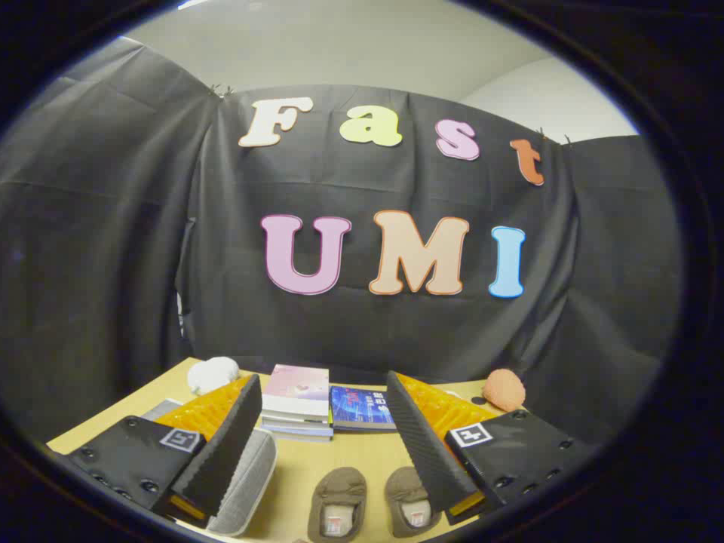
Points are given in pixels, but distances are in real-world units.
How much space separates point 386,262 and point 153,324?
3.107 feet

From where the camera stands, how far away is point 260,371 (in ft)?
2.768

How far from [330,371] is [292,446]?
1.591 ft

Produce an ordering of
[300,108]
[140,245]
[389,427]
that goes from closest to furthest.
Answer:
[389,427] < [140,245] < [300,108]

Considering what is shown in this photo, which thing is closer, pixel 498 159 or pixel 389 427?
pixel 389 427

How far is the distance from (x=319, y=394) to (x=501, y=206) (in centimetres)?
99.3

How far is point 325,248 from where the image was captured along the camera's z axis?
833mm

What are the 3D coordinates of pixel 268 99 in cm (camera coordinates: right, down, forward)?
(-36.2, -86.5, 76.0)

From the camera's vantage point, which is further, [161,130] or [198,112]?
[198,112]

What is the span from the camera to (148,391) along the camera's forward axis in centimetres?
41.7

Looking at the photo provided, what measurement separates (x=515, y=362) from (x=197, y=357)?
1.425m

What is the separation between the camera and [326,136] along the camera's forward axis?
80.0 cm

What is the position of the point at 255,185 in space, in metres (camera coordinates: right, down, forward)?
(-0.377, -0.366, 0.794)

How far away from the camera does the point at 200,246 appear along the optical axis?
2.580ft

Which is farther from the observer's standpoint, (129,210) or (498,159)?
(498,159)

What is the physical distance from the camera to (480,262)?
0.873m

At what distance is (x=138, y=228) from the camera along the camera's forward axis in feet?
1.884

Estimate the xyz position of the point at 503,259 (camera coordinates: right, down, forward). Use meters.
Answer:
(0.573, -0.059, 0.882)

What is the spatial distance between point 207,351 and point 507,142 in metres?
1.724

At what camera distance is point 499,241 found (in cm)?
87.7

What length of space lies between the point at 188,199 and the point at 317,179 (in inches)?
20.62

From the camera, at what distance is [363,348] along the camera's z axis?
0.865 m

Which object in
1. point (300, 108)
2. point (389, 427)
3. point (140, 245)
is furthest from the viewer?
point (300, 108)
